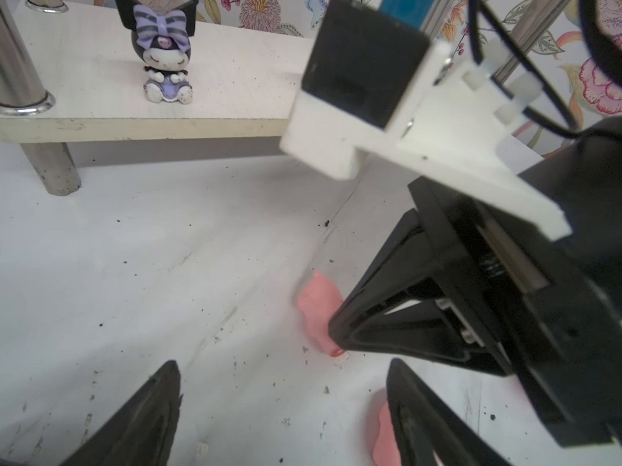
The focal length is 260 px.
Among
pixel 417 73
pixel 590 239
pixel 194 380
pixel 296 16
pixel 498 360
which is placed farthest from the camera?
pixel 296 16

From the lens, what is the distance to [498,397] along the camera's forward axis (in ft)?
0.676

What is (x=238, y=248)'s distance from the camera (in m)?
0.206

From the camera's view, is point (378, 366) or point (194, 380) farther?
point (378, 366)

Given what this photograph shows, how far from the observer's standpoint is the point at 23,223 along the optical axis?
0.161 metres

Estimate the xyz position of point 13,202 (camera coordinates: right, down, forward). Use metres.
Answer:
(-0.214, -0.020, 0.166)

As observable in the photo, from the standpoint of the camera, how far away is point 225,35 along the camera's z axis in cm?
29.3

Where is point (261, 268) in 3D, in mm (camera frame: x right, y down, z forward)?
(-40, 26, 203)

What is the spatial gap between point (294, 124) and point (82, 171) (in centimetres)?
22.1

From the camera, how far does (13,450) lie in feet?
0.349

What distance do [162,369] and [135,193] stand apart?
0.170 meters

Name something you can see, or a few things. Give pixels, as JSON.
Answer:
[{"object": "pig", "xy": [318, 307]}]

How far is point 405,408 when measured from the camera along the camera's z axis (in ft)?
0.283

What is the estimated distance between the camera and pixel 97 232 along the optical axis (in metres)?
0.175

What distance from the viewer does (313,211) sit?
26.0cm

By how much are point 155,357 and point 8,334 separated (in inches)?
3.04

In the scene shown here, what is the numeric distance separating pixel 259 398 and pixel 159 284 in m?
0.093
